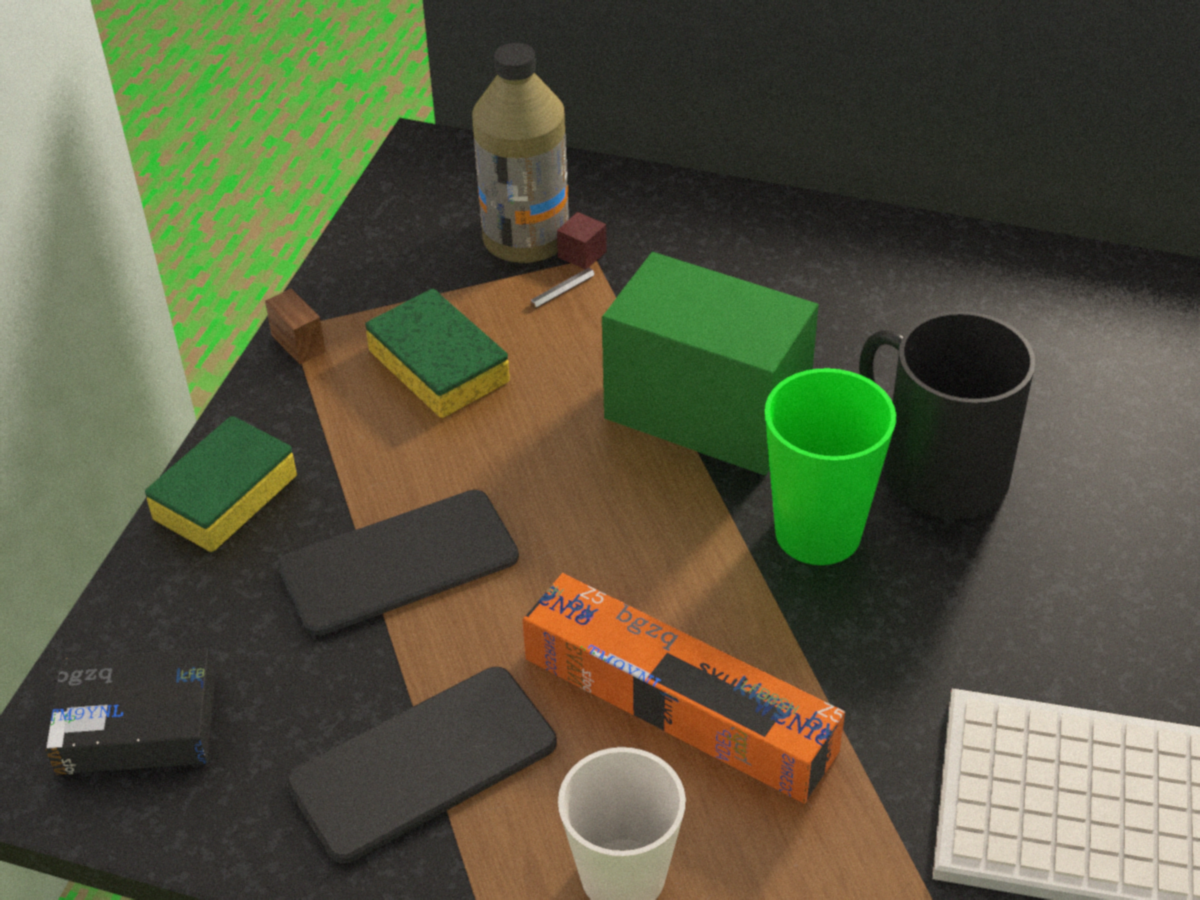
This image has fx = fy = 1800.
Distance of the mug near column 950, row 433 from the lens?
about 3.8 ft
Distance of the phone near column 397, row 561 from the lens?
about 3.9 ft
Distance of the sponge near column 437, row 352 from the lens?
about 4.3 ft
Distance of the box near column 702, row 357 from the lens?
about 4.0 ft
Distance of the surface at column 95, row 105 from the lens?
about 5.4 ft
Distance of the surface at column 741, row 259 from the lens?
about 4.7 ft
